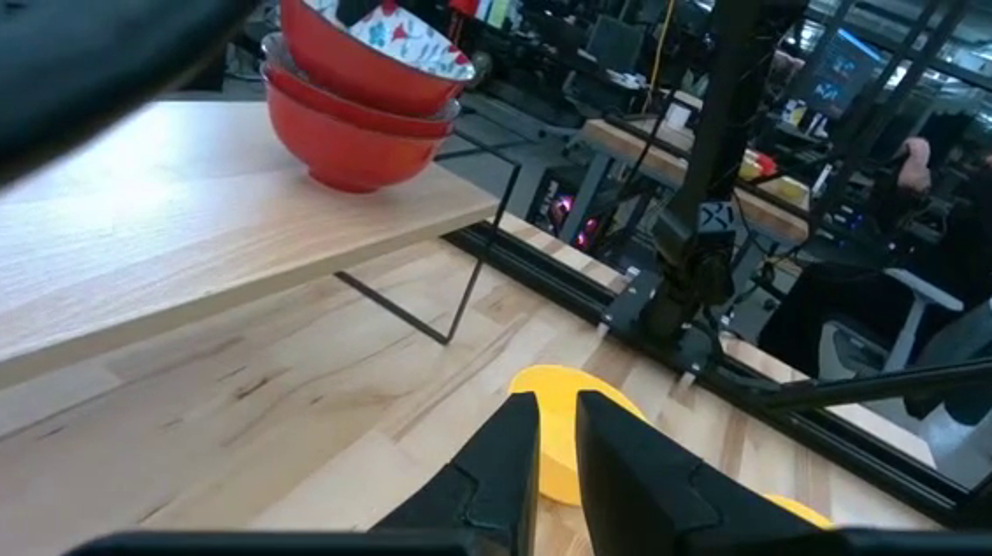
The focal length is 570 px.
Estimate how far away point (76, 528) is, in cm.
28.1
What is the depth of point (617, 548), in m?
0.080
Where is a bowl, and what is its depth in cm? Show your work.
Pixel: (390, 64)
Edges: (283, 27), (469, 80)
Span in the image = √((469 - 283)² + (80 - 27)²) = 193 px
True span ≈ 10.4 cm
Depth = focal length · true span / span in the image = 570 · 10.4 / 193 = 30.7 cm
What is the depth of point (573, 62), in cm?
448.5
